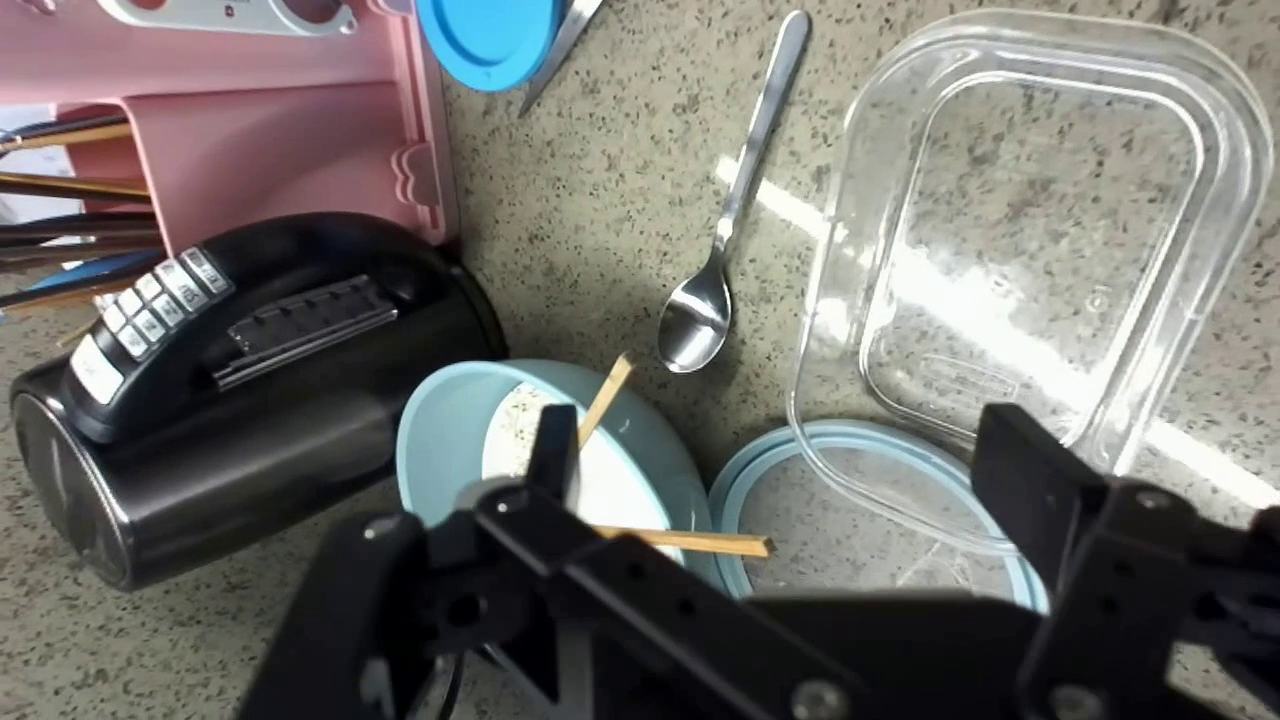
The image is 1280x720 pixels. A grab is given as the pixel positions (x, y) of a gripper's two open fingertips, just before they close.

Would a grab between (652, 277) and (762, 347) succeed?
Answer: Yes

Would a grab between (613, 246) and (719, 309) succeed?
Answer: No

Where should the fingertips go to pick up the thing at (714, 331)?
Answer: [[667, 279], [747, 345]]

